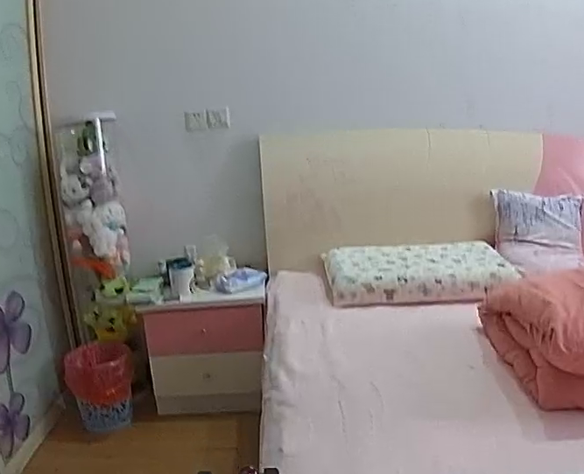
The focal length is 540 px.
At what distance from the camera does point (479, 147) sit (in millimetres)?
2115

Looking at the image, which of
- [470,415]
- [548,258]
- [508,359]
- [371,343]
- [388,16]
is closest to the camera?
[470,415]

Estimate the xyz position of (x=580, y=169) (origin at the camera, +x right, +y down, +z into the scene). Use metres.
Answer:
(1.255, -0.351, 2.117)

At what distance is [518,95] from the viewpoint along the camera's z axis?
214.8 centimetres

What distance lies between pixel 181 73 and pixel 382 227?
3.326 ft

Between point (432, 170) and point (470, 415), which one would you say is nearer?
point (470, 415)

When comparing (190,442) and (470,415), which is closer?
(470,415)

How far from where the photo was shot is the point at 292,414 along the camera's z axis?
108.1cm

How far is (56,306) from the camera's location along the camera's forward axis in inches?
82.50

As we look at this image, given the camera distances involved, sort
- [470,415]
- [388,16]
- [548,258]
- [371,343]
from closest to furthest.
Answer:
[470,415]
[371,343]
[548,258]
[388,16]

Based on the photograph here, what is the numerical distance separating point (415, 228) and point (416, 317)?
611 millimetres

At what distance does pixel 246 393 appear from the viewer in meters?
1.930

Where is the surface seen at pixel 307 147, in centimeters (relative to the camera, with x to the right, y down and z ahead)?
(6.5, -35.4, 211.0)

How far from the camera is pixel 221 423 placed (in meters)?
1.875

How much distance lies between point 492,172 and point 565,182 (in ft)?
1.136

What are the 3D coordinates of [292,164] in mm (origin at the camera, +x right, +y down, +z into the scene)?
(6, -285, 2114)

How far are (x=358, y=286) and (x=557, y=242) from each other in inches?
35.72

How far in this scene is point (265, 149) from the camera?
210.7cm

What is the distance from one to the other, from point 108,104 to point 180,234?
2.090 ft

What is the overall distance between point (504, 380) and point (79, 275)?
166.2cm

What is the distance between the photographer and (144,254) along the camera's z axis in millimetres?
2220

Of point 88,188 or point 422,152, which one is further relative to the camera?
point 422,152

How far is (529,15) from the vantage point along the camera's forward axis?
6.874ft
